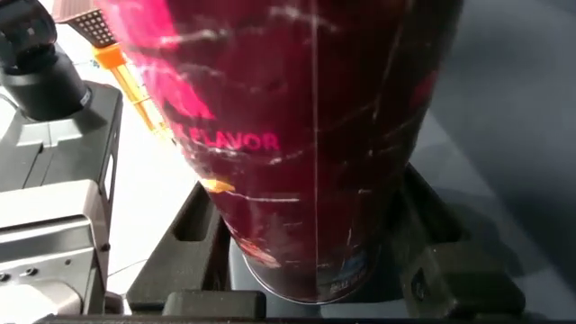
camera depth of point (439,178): 16.7 cm
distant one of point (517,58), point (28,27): Point (28,27)
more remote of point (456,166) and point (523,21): Point (523,21)
